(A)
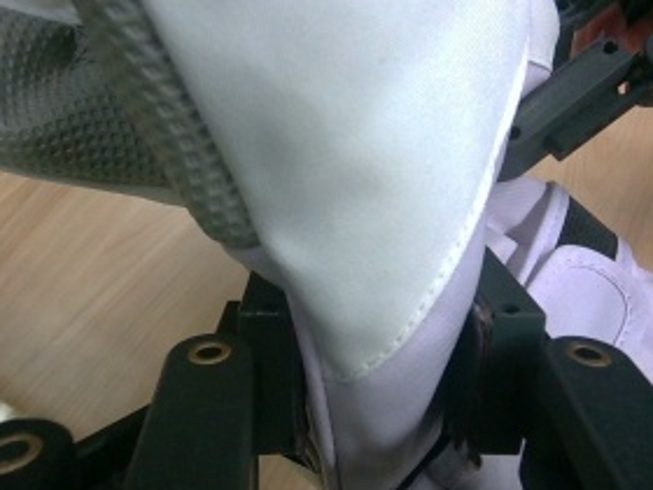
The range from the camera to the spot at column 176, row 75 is 5.5cm.
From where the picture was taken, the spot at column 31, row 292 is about 25.5cm away.
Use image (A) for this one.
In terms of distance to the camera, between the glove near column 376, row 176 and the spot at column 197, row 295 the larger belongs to the spot at column 197, row 295.
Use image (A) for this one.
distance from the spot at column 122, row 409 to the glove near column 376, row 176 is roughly 22.5cm
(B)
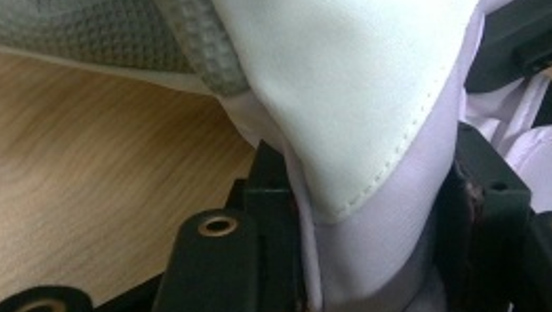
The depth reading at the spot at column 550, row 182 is 8.3cm.
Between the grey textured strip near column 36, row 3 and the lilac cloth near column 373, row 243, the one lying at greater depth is the grey textured strip.
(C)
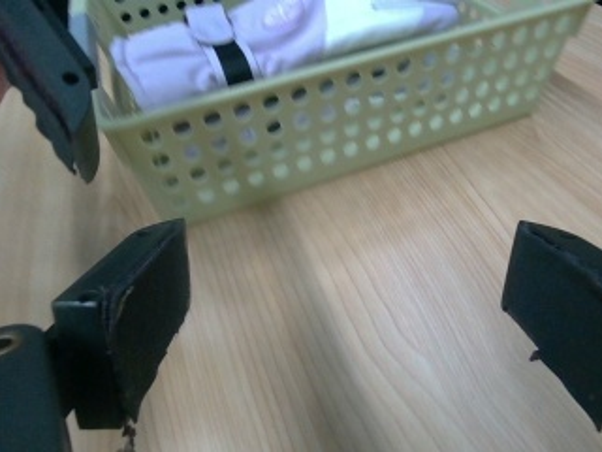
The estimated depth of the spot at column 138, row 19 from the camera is 33.3cm.
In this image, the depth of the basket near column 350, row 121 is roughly 23.1cm.
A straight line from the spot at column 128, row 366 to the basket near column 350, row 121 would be 19.3cm long.
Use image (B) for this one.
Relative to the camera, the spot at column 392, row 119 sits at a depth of 6.6cm.
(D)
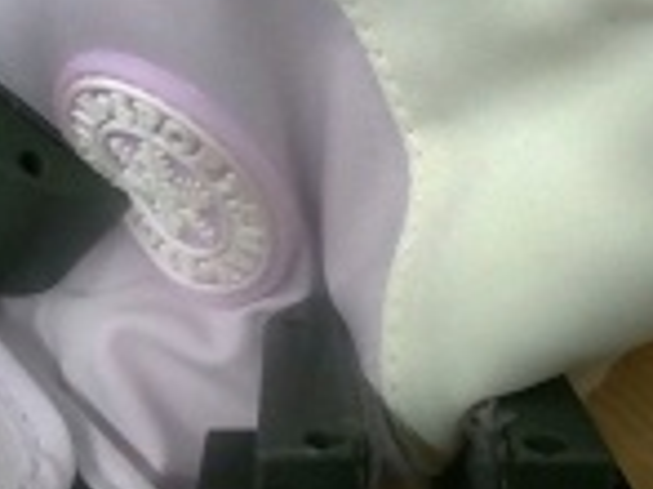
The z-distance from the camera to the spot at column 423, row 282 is 8.7cm.
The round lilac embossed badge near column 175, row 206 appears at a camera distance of 9.2cm.
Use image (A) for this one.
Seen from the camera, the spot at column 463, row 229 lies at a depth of 7.1cm.
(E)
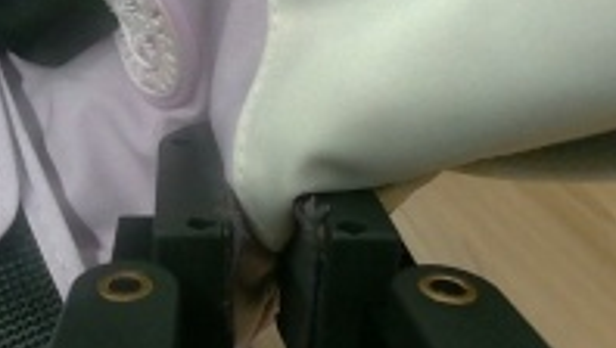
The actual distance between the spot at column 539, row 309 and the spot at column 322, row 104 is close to 22.2cm.
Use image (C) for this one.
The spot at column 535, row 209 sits 23.5cm from the camera.
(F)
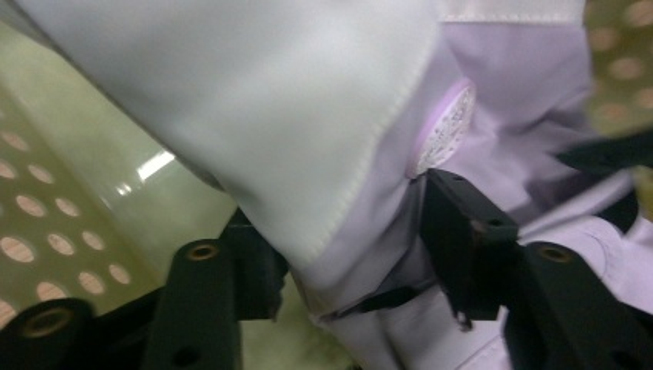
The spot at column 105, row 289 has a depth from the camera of 11.9cm.
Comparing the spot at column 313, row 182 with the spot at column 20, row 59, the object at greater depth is the spot at column 20, row 59.
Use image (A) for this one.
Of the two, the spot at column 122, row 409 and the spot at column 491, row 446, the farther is the spot at column 122, row 409.
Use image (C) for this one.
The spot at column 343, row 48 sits 25.4cm from the camera.
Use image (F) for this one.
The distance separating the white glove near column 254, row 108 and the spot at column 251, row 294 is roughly 3.6cm.
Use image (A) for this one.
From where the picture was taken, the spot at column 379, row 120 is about 5.9cm away.
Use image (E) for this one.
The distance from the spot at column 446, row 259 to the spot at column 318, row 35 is 22.2cm.
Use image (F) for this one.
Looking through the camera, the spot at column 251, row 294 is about 6.6cm away.
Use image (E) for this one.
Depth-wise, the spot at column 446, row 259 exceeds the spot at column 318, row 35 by 20.9cm.
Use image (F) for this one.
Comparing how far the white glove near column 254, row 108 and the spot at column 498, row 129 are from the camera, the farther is the spot at column 498, row 129.
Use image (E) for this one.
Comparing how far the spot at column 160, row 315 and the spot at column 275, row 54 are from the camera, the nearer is the spot at column 160, row 315.
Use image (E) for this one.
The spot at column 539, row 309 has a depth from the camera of 28.3cm.
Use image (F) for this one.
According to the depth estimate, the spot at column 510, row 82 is 8.6cm from the camera.
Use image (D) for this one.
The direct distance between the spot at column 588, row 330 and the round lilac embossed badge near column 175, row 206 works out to 4.0cm.
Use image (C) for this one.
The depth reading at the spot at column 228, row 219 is 24.8cm.
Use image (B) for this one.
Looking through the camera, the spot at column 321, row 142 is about 6.4cm away.
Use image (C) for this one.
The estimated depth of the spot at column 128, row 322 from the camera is 6.4cm.
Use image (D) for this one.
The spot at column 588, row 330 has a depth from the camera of 8.6cm.
